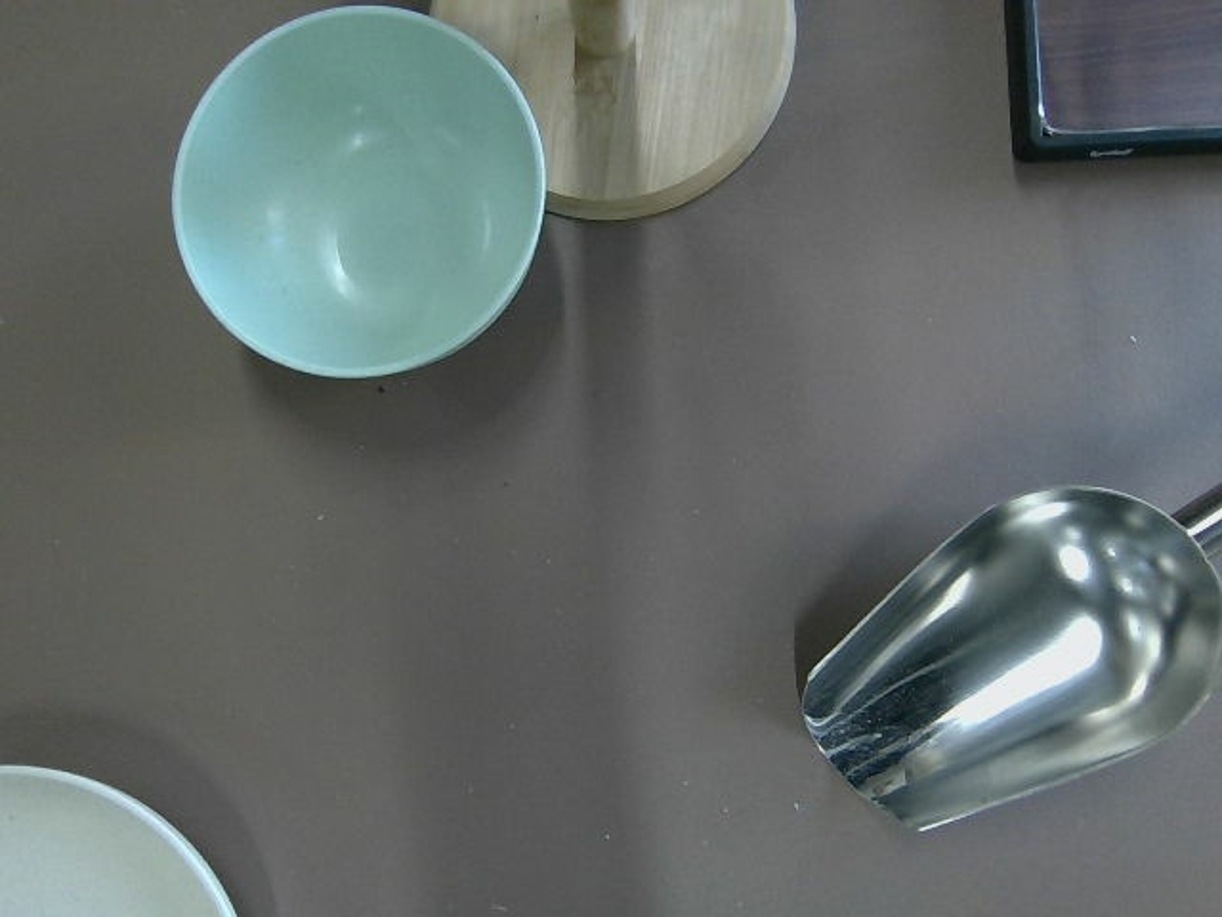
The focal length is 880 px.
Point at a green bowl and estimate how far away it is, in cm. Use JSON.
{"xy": [358, 172], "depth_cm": 35.8}
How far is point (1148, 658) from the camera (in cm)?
30.7
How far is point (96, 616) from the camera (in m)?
0.367
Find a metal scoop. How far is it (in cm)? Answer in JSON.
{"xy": [1051, 640], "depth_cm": 31.4}
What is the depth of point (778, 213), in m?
0.358
